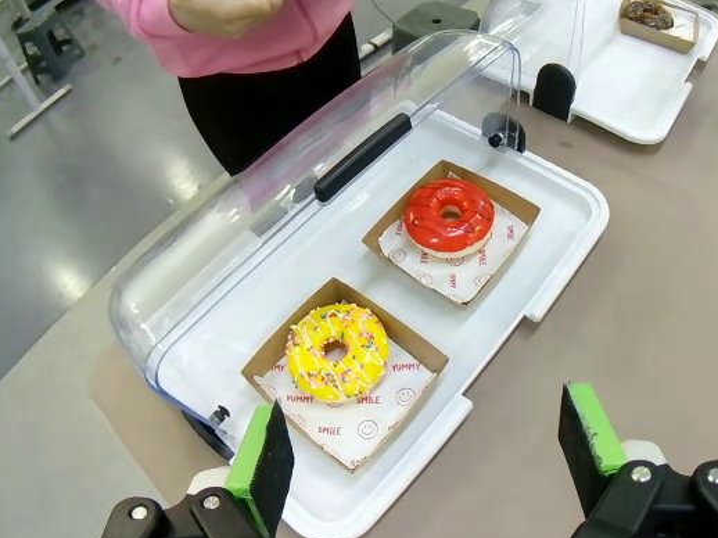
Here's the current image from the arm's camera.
Reading the photo row by row from the top, which of the yellow donut at (347,326) or the red-iced donut at (448,215) would you reach first? the red-iced donut
If y grows downward from the top of the photo, does the red-iced donut at (448,215) have a smaller y than the yellow donut at (347,326)? yes
